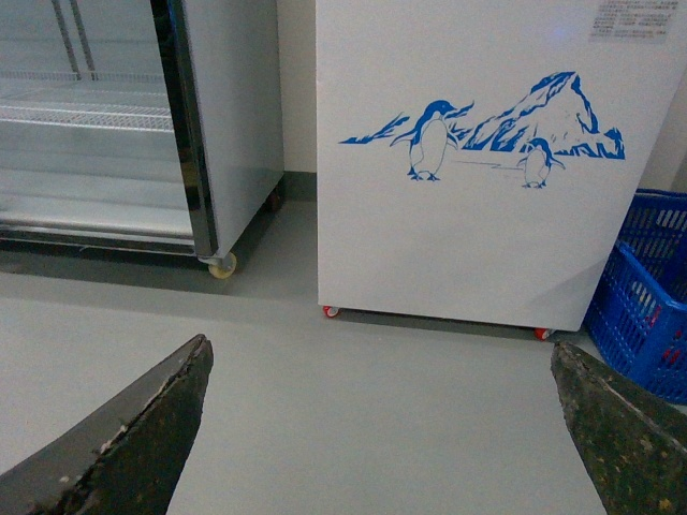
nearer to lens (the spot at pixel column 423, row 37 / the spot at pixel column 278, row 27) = The spot at pixel column 423, row 37.
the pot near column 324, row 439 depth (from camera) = No pot visible.
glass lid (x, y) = Not found.
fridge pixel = column 472, row 161
